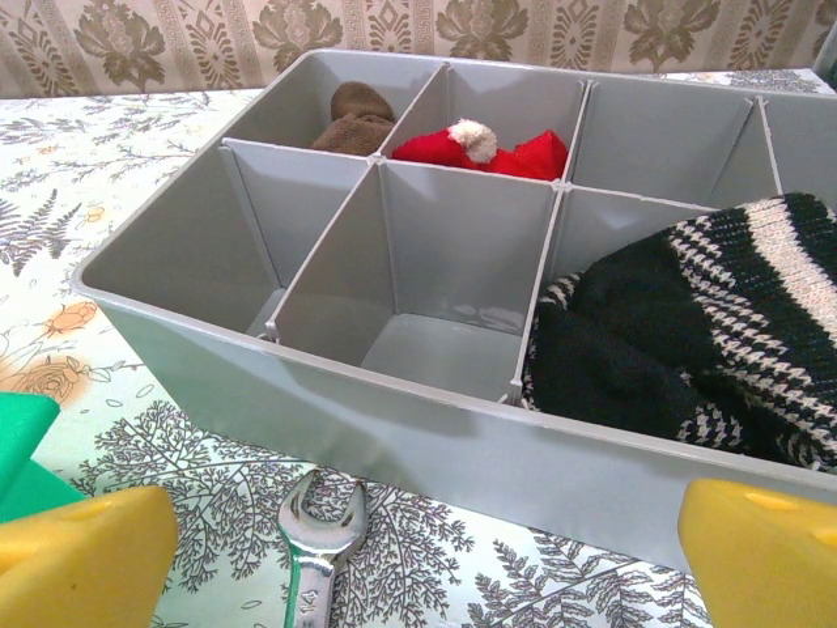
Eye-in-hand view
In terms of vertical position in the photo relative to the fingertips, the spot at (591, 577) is further down.
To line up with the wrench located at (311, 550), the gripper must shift left.
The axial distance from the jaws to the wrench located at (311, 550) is 46 mm.
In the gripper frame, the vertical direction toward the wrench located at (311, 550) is down.
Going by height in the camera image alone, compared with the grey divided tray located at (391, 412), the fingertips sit lower.
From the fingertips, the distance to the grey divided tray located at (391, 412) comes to 33 mm.
